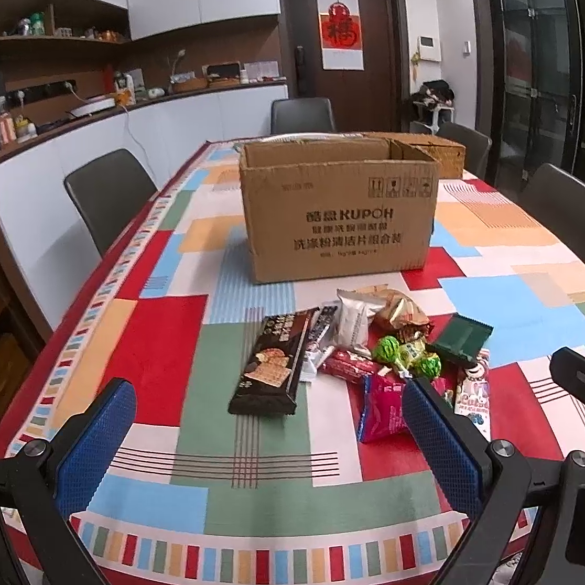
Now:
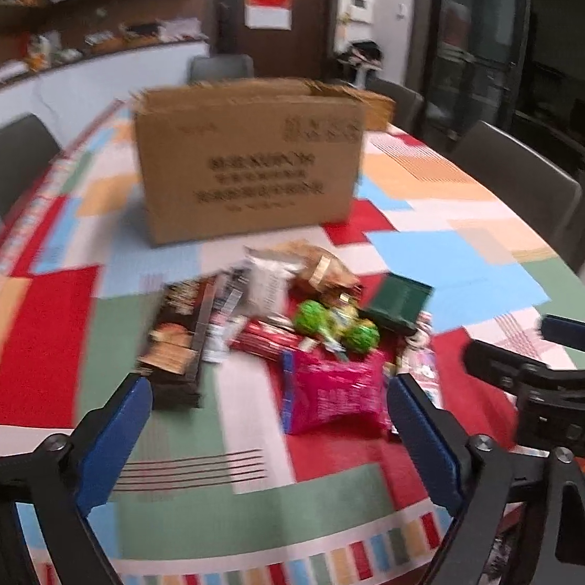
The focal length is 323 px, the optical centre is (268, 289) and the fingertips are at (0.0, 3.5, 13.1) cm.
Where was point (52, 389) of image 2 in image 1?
[163, 395]
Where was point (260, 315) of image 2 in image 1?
[346, 345]
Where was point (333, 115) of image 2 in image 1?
[409, 174]
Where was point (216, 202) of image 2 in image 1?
[311, 249]
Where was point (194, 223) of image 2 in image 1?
[292, 266]
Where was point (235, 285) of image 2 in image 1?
[326, 320]
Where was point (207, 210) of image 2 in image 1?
[304, 256]
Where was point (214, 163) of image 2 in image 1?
[309, 216]
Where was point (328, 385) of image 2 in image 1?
[398, 403]
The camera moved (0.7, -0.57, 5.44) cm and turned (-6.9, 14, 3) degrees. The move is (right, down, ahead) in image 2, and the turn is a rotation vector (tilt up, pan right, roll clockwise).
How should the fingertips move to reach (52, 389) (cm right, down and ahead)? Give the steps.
Match in image 1: (163, 395)
Lens distortion: too large to triangulate
Depth by eye ≈ 20.3 cm
Right of the camera ≈ -16.9 cm
Down from the camera ≈ 7.8 cm
From the fingertips = (right, down, depth) - fingertips = (-16.9, 7.8, 20.3) - (0.0, 3.5, 13.1) = (-16.9, 4.3, 7.2) cm
Between the fingers? no
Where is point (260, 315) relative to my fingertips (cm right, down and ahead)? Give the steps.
Match in image 1: (346, 345)
Lens distortion: too large to triangulate
Depth by eye ≈ 25.0 cm
Right of the camera = (x - centre x) × depth / focal length = (260 - 268) × 25.0 / 323 = -0.6 cm
Down from the camera = (y - centre y) × depth / focal length = (315 - 289) × 25.0 / 323 = 2.0 cm
From the fingertips = (right, down, depth) - fingertips = (-0.6, 2.0, 25.0) - (0.0, 3.5, 13.1) = (-0.6, -1.5, 11.9) cm
Between the fingers? no
